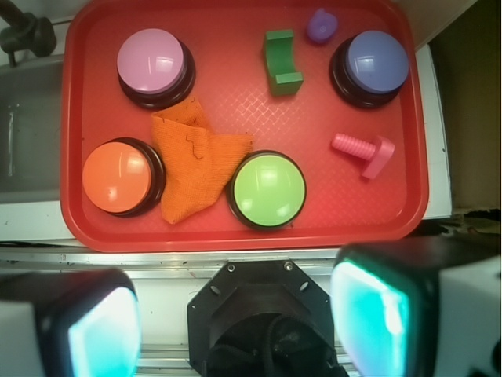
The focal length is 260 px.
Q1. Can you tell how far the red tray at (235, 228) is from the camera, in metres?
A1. 0.290 m, roughly.

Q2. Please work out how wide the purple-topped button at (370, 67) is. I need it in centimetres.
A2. Around 7.2 cm, I'd say.

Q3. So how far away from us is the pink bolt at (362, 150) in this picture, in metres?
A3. 0.277 m or so.

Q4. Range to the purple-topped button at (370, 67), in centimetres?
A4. 26.6 cm from the camera.

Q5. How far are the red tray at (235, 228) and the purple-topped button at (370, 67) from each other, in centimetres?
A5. roughly 22.6 cm

